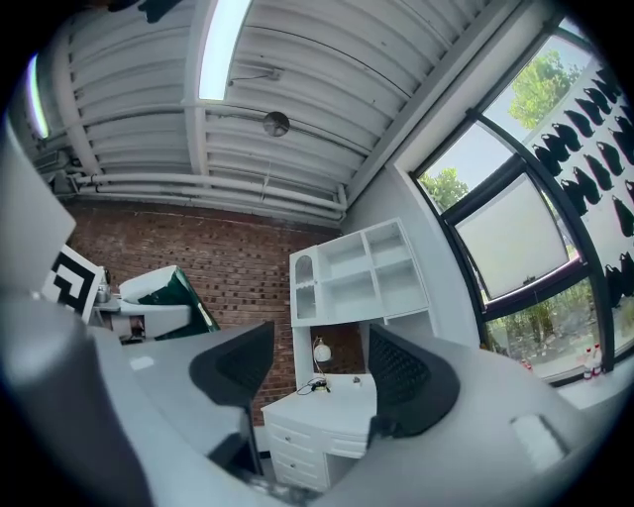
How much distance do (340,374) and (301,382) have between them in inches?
12.16

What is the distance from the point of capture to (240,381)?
2.11 inches

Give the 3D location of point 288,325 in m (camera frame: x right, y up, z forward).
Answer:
(-0.285, -0.689, 1.308)

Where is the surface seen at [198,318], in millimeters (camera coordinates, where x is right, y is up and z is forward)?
(-149, -82, 146)

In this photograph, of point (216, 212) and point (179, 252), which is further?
point (216, 212)

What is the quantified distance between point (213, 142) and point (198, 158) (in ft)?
0.822

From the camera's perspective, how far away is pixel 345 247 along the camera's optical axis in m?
1.290

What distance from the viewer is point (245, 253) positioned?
144.8cm

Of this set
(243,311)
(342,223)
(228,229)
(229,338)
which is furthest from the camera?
(342,223)

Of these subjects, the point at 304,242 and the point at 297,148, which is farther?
the point at 304,242

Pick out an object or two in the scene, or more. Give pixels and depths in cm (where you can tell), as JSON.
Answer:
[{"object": "shelf", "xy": [362, 272], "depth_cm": 101.7}, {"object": "pack", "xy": [169, 296]}]

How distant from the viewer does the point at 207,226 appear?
1.395 m

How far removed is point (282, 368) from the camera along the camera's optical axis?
1.102m

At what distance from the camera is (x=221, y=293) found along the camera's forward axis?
119.4cm

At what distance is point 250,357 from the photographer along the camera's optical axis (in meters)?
0.063

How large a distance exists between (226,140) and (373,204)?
169.8 centimetres

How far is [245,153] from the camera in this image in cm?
132.1

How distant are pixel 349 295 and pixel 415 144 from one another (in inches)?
59.67
